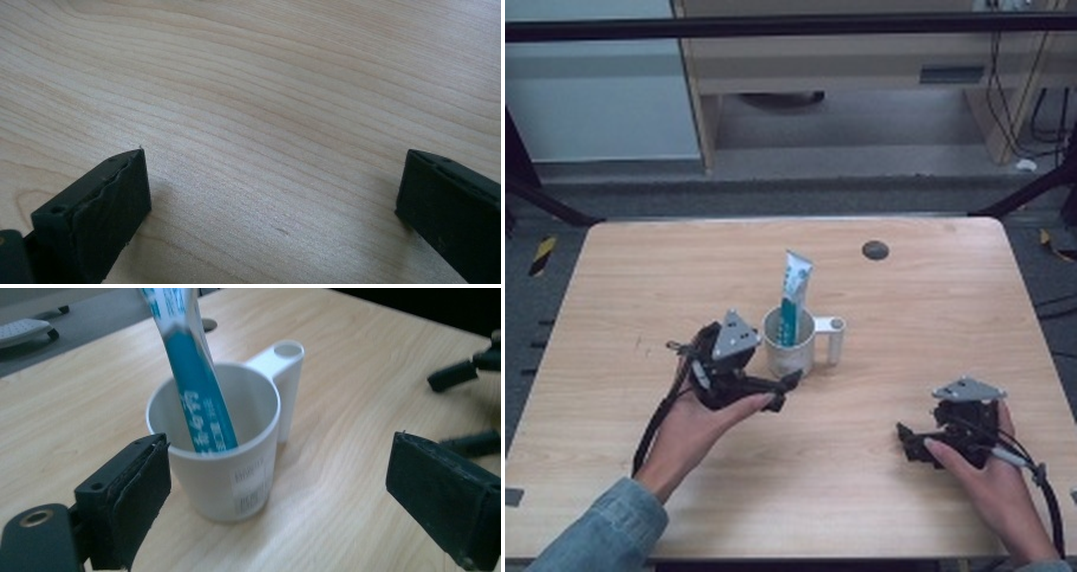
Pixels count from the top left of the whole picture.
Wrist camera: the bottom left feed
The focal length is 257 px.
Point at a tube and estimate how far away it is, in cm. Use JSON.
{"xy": [193, 377], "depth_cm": 14.4}
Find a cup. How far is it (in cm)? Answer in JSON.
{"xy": [221, 457], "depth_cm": 14.5}
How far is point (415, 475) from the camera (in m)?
0.079
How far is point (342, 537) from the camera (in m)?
0.192
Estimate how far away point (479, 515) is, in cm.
6.0
